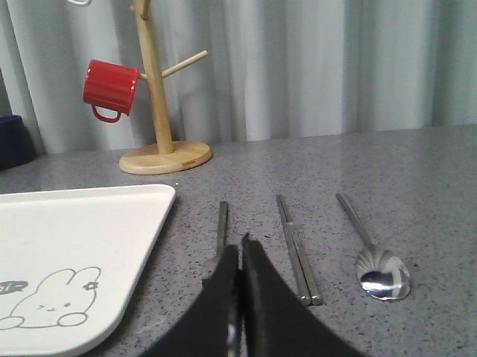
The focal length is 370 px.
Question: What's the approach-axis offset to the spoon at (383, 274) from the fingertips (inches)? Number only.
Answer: 5.2

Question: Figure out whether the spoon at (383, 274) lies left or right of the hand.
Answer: right

